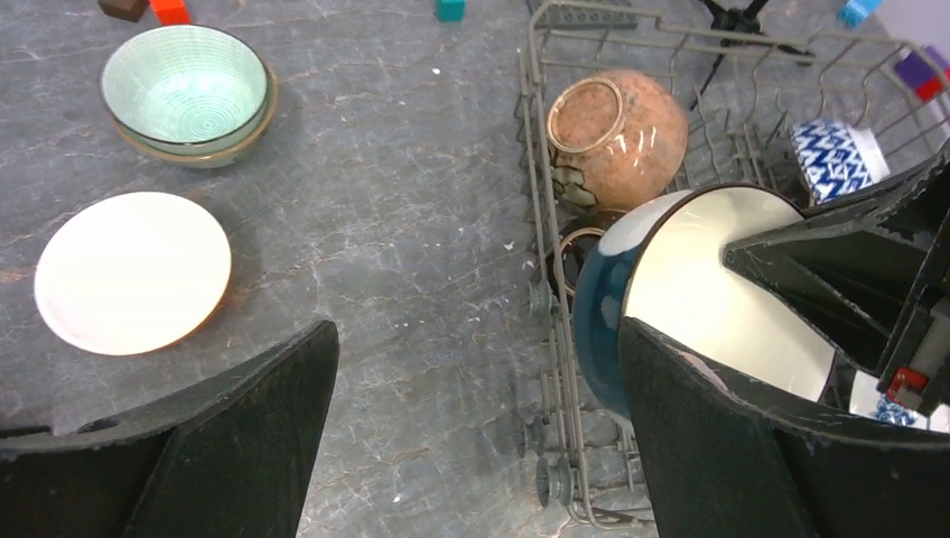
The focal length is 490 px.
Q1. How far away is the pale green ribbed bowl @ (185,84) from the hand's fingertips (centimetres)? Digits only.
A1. 38.0

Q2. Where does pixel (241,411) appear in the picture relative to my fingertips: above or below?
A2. below

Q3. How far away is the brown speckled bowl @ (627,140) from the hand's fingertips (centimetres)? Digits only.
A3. 27.5

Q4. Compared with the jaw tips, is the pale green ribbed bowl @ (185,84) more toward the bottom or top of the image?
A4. top

